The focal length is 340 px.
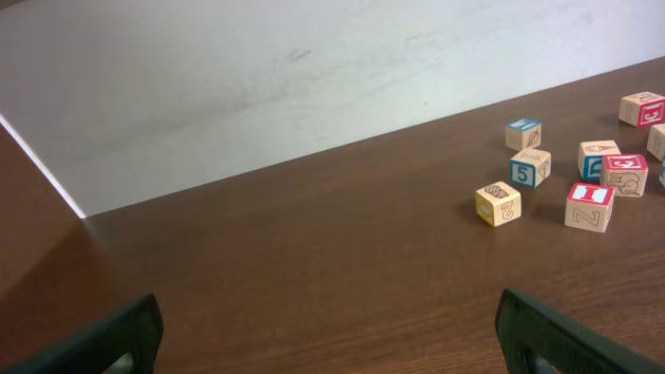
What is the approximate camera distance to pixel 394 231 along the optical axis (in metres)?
0.382

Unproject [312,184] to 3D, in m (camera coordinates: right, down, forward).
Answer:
(-0.030, -0.004, 0.531)

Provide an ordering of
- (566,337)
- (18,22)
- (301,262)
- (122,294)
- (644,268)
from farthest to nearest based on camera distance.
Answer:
(18,22)
(122,294)
(301,262)
(644,268)
(566,337)

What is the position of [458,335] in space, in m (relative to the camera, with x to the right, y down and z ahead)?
(0.096, 0.113, 0.259)

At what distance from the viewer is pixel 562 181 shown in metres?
0.376

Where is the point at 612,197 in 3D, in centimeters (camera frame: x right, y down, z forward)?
(24.3, 0.9, 29.5)

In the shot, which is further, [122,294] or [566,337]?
[122,294]

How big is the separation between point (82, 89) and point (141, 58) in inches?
4.64

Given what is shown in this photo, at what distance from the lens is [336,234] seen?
1.344ft

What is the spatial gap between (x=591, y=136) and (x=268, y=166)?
19.42 inches

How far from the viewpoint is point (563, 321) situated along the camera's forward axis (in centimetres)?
7.3

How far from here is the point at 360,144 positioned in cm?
61.0

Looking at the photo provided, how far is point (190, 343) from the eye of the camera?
0.325 metres

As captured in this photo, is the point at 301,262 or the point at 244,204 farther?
the point at 244,204

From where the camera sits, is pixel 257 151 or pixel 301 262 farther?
pixel 257 151

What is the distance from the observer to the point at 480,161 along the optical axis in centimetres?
45.5

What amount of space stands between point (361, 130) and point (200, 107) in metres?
0.279

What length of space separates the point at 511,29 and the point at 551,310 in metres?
0.580

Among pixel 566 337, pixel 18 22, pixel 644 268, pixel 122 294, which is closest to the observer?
pixel 566 337

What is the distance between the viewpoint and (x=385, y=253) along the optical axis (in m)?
0.358

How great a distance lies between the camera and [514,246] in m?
0.317

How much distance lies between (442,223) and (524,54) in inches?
14.49

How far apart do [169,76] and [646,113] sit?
0.662 m
